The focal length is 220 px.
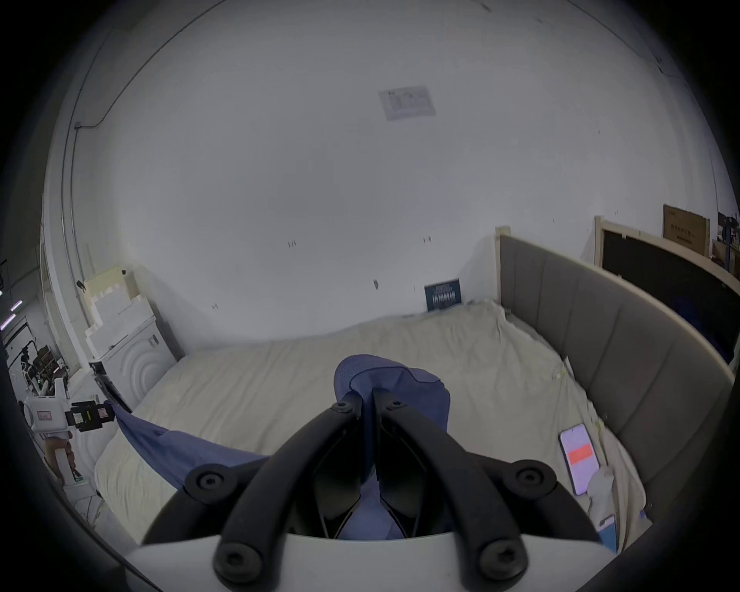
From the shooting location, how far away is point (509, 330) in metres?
0.670

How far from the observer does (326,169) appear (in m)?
0.835

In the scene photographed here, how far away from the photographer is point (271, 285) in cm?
104.9

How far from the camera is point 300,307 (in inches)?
42.83

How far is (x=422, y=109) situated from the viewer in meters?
0.706

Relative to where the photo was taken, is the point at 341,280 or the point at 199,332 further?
the point at 199,332

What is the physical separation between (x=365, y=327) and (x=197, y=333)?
3.965ft

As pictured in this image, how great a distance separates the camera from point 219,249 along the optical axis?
3.236 feet

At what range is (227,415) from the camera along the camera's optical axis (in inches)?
24.52

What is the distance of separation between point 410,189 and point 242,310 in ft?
3.563

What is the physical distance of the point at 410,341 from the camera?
83.5 centimetres

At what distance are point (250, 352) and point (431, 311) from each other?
98.4cm

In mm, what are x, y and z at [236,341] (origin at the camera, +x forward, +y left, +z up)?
(1201, 847, -285)

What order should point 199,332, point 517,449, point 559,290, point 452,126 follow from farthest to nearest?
point 199,332 > point 452,126 > point 559,290 > point 517,449

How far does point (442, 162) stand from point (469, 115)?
0.291m

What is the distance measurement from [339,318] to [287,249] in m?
0.433

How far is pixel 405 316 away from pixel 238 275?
35.55 inches

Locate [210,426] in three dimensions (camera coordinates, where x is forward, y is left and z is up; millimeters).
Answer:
(571, 591, -478)

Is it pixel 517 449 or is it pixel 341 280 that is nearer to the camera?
pixel 517 449

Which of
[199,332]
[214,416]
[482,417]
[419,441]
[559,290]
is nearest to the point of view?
[419,441]

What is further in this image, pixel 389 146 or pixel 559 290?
pixel 389 146

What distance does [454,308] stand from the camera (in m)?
0.984

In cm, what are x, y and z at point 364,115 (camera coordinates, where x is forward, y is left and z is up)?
(73.1, 2.7, 77.9)
